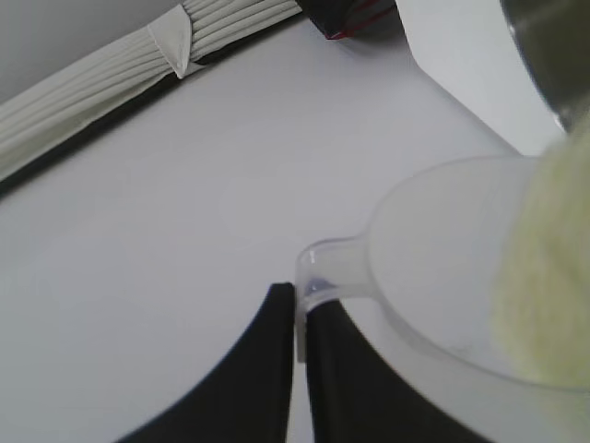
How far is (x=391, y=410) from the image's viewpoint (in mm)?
69

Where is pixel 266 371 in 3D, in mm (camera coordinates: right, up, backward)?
(-6, -27, -80)

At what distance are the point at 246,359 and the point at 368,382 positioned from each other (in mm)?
22

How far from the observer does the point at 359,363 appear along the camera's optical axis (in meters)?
0.084

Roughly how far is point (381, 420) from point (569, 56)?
0.214 metres

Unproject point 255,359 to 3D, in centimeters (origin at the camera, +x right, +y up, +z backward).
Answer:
(-0.8, -2.7, -8.5)

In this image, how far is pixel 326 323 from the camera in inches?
3.84

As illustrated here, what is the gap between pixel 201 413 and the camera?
0.067m

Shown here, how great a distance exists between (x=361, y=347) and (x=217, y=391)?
0.095 feet

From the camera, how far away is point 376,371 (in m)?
0.081

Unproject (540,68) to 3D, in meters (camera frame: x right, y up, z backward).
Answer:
(0.111, 0.065, -0.223)

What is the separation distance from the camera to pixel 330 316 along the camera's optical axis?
101mm

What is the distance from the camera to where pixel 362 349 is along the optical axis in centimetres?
8.9

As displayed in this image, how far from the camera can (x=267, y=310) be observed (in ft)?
0.340

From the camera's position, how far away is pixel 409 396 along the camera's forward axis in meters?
0.074
